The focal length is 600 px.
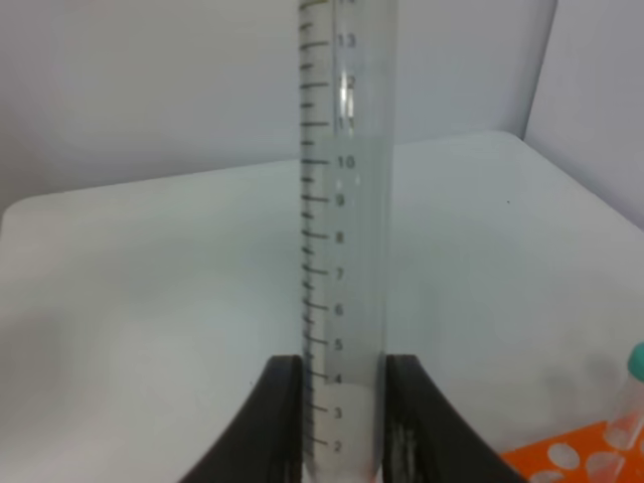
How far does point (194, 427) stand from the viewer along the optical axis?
398 millimetres

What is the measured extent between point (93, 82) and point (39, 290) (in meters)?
0.20

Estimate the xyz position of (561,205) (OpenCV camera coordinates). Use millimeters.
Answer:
(247, -40, 624)

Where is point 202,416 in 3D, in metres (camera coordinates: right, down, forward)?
(-0.078, 0.113, 0.405)

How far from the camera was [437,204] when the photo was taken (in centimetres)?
62.3

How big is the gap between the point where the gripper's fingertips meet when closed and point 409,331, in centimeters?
35.9

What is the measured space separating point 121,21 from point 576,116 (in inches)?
18.73

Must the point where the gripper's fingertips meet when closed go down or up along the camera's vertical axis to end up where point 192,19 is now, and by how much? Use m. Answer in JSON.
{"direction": "up", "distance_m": 0.239}

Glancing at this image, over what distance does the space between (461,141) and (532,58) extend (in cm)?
11.9

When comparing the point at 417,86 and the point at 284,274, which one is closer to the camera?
the point at 284,274

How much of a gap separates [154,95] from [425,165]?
0.30 m

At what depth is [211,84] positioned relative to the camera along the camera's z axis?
23.88 inches

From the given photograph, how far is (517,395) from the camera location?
42.1cm

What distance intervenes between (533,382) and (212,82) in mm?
405

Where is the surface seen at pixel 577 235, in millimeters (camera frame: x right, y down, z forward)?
(244, -9, 581)

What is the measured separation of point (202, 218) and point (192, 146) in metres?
0.09

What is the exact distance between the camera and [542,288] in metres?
0.52

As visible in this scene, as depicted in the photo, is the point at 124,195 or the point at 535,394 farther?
the point at 124,195

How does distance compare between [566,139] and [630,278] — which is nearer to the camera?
[630,278]

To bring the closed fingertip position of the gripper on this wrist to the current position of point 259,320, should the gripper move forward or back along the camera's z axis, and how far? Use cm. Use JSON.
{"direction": "forward", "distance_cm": 36.1}

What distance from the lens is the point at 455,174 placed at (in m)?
0.67

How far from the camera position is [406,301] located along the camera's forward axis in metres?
0.50

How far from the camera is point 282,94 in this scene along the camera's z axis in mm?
635

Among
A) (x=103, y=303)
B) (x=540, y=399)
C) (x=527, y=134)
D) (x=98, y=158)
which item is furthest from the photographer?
(x=527, y=134)

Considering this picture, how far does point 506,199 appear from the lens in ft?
2.07

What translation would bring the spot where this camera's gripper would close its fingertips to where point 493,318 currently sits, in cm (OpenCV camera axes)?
(13.4, 2.8, 36.6)

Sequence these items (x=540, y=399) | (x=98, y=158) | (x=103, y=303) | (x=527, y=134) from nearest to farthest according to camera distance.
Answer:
(x=540, y=399), (x=103, y=303), (x=98, y=158), (x=527, y=134)
